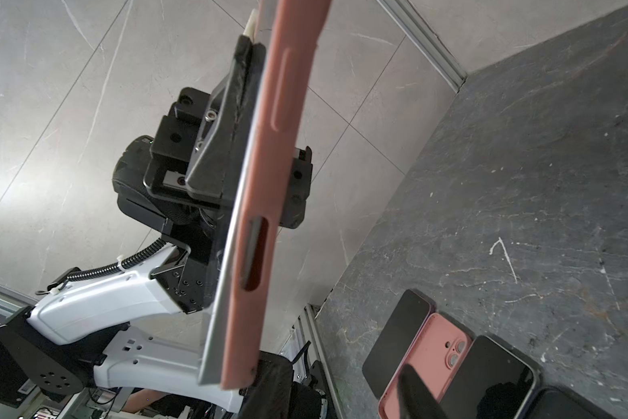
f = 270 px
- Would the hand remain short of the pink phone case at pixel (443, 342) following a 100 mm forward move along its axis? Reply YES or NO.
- YES
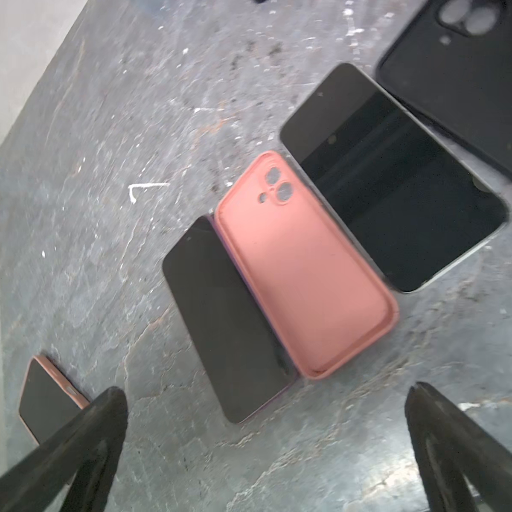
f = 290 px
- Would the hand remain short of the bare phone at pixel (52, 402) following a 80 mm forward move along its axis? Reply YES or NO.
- YES
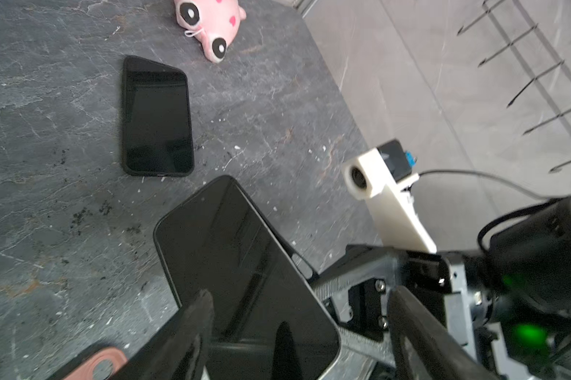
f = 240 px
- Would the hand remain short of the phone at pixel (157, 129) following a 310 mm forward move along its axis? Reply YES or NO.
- NO
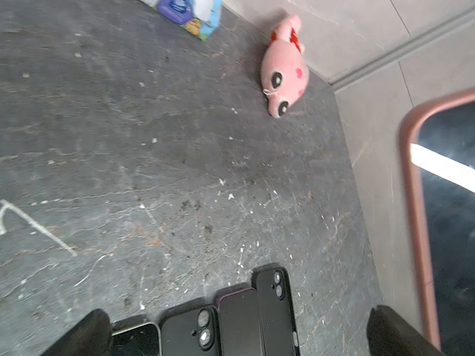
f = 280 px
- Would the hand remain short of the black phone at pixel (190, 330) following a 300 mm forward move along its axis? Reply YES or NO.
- NO
